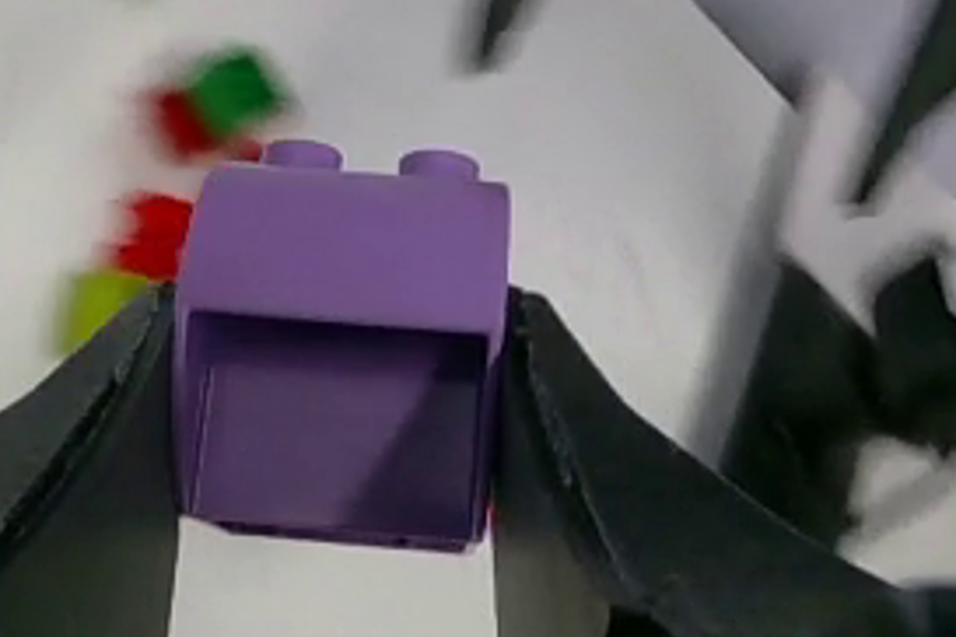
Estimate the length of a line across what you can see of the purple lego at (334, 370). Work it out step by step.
Physical span ≈ 3.7 cm
Edge pixels: (320, 541), (352, 174)
Apparent span = sqrt((352 - 320)^2 + (541 - 174)^2) = 368 px
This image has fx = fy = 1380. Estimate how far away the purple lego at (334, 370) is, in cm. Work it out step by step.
Distance = focal length * physical span / apparent span = 1380 * 3.7 / 368 = 13.9 cm
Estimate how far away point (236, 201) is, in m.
0.140
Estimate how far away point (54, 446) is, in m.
0.097
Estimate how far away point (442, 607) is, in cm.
55.8
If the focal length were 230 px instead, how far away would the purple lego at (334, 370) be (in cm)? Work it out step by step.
Distance = focal length * physical span / apparent span = 230 * 3.7 / 368 = 2.3 cm
